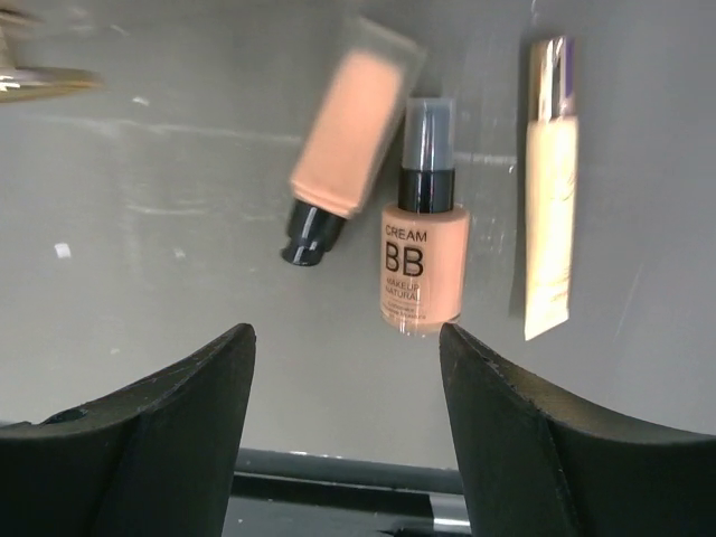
> Suppose the black cap at x=314, y=228 is to be moved into the tan bottle at x=426, y=229's column of the photo. Is the needed shift toward the right?
Yes.
> Leave the leftmost of the two items and take the other. Which one gets taken, the tan bottle at x=426, y=229 or the black cap at x=314, y=228?
The tan bottle.
